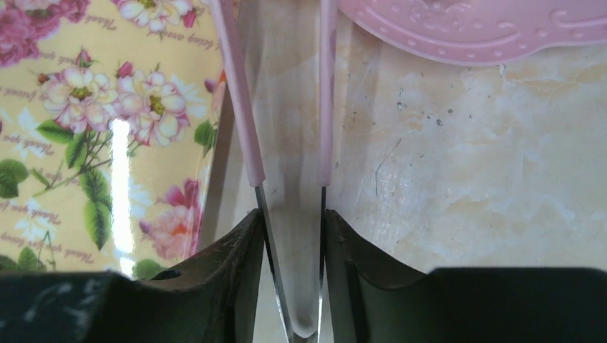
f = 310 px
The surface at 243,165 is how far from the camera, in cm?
15.7
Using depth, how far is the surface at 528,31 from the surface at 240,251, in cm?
14.9
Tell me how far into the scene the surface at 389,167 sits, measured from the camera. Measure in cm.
15.5
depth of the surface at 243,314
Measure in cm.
8.4
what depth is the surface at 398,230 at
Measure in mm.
156
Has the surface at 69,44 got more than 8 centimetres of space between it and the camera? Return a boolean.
true
